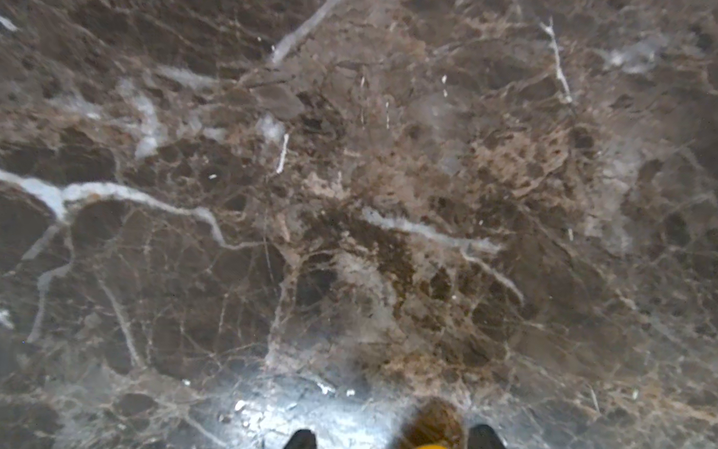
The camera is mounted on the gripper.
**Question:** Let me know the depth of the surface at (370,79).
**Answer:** 11.9 centimeters

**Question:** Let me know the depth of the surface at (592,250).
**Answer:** 10.9 centimeters

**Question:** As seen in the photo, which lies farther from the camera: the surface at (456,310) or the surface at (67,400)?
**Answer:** the surface at (67,400)

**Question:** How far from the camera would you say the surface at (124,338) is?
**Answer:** 13.4 centimeters

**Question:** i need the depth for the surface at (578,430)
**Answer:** 11.0 centimeters

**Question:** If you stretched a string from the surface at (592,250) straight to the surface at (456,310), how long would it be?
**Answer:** 4.9 centimeters

